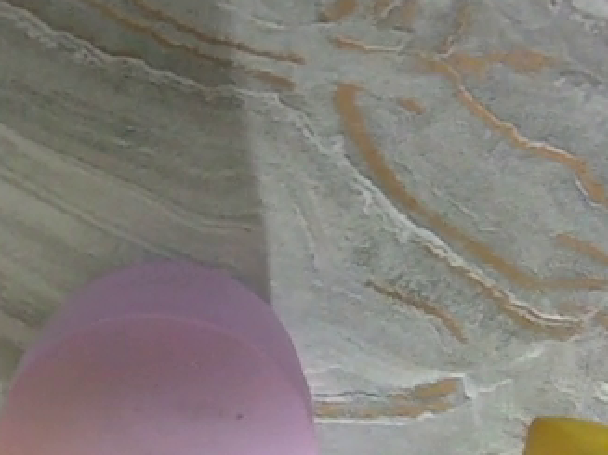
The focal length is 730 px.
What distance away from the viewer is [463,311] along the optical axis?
0.11m

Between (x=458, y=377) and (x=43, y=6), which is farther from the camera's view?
(x=458, y=377)

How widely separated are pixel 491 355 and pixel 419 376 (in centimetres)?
1.2

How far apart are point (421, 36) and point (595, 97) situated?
0.088 feet

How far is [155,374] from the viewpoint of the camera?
0.282 feet

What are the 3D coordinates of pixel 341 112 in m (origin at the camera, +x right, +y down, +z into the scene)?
(0.005, -0.016, 0.102)

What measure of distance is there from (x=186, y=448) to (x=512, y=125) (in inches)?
2.45

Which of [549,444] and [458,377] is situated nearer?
[549,444]

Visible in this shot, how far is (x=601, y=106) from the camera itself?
105 millimetres

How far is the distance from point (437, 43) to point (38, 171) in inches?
2.31

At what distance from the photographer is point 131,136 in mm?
100

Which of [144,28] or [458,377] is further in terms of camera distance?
[458,377]

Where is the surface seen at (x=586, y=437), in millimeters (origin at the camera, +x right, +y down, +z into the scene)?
(32, 24, 87)

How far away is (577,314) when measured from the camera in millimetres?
115

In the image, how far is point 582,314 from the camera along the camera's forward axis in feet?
0.38

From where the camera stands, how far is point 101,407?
85mm

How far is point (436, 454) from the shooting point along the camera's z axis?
121 millimetres

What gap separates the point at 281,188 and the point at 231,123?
0.01 meters

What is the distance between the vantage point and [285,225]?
106 mm

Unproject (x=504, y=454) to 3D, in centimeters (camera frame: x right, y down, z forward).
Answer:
(3.2, 3.6, 12.2)

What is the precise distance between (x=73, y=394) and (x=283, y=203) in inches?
1.54
